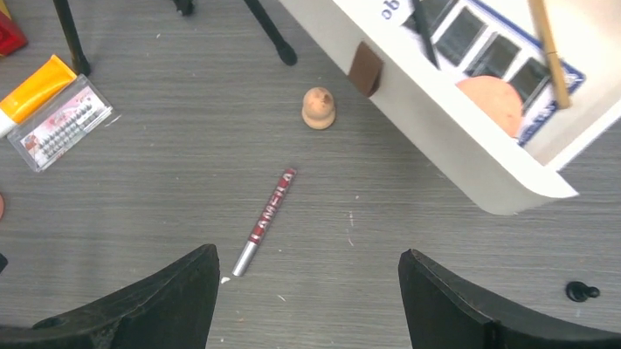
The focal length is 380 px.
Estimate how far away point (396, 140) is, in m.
0.429
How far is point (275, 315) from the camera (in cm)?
40.1
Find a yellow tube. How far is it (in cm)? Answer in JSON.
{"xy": [53, 76], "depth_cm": 45.9}
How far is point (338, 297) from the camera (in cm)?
40.0
